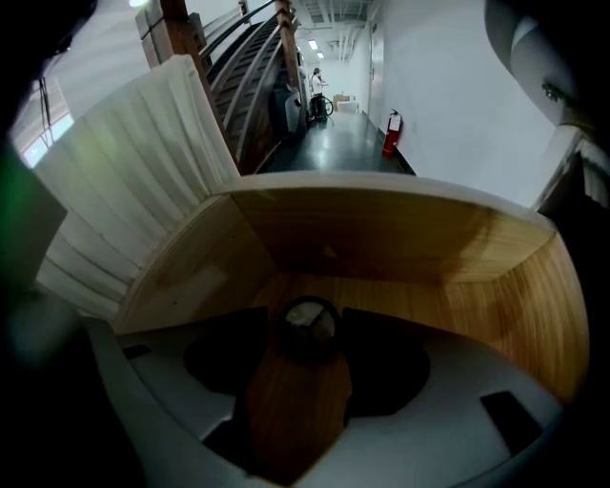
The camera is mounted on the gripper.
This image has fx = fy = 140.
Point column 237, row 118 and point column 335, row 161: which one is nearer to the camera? Point column 237, row 118
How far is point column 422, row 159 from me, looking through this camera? 0.796 m
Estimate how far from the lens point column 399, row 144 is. 1.119 m
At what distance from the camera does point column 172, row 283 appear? 0.065 m
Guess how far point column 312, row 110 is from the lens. 2.285 m
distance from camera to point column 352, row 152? 1.433 m
